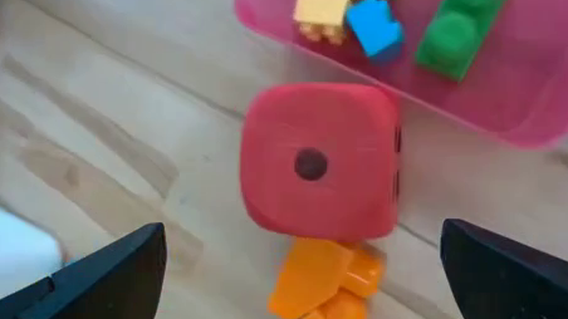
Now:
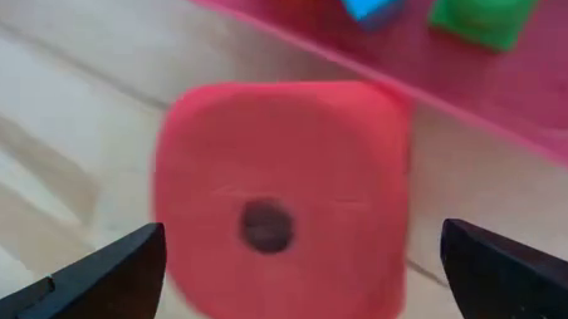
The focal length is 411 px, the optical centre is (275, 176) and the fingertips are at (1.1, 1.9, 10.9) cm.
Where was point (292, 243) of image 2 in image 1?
[326, 173]
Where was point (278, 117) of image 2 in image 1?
[322, 101]
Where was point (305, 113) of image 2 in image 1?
[339, 99]
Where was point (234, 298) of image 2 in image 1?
[288, 209]
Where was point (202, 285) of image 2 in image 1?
[270, 201]
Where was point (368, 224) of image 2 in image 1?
[371, 160]
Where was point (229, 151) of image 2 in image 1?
[291, 120]
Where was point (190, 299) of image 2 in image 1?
[260, 212]
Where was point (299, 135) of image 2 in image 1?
[334, 111]
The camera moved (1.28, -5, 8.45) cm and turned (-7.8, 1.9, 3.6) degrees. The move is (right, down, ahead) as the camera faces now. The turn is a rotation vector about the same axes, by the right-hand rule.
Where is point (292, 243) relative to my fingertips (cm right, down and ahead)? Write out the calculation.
Same point in image 1: (326, 173)
Lens distortion: small
With the camera's turn undone = (326, 173) rotated by (7.8, -1.9, -3.6) degrees = (311, 114)
Shift in y = 114 - 243 = -129 px
Pixels from centre = 114 - 176 = -62 px
Depth = (focal length * move down - pixels from centre * move ahead) / shift = (411 * (-5) - (-62) * 8.45) / (-129) = (-2055 - (-523.9)) / (-129) = -1531.1 / (-129) = 11.9 cm
Right of the camera = (x - centre x) * depth / focal length = (292 - 275) * 11.9 / 411 = 0.5 cm
Down from the camera = (y - centre y) * depth / focal length = (243 - 176) * 11.9 / 411 = 1.9 cm
Offset = (right, down, depth) - fingertips = (0.5, 1.9, 11.9) - (1.1, 1.9, 10.9) = (-0.6, 0.0, 1.0) cm
Between the fingers? maybe
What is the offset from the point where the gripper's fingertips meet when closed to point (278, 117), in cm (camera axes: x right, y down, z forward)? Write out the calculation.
Same point in image 1: (322, 101)
Lens distortion: small
With the camera's turn undone = (322, 101) rotated by (7.8, -1.9, -3.6) degrees = (303, 39)
Shift in y = 39 - 117 = -78 px
Pixels from centre = 39 - 176 = -137 px
Depth = (focal length * move down - pixels from centre * move ahead) / shift = (411 * (-5) - (-137) * 8.45) / (-78) = (-2055 - (-1157.65)) / (-78) = -897.35 / (-78) = 11.5 cm
Right of the camera = (x - centre x) * depth / focal length = (278 - 275) * 11.5 / 411 = 0.1 cm
Down from the camera = (y - centre y) * depth / focal length = (117 - 176) * 11.5 / 411 = -1.7 cm
Offset = (right, down, depth) - fingertips = (0.1, -1.7, 11.5) - (1.1, 1.9, 10.9) = (-1.0, -3.6, 0.6) cm
Between the fingers? no
